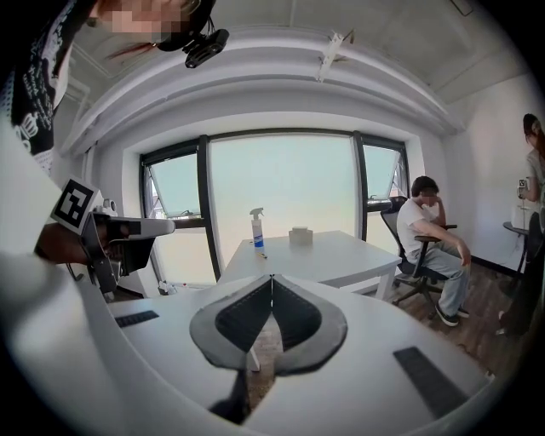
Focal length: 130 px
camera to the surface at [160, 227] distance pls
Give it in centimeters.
17.5 cm, roughly.

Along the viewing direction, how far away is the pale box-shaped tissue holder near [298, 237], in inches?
Close to 30.6 in.

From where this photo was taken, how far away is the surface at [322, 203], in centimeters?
Somewhere near 131.1 cm.

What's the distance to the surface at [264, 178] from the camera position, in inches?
That's 50.1 in.

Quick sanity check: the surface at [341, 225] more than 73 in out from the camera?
No.

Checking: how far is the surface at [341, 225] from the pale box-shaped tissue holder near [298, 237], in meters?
About 0.826 m.

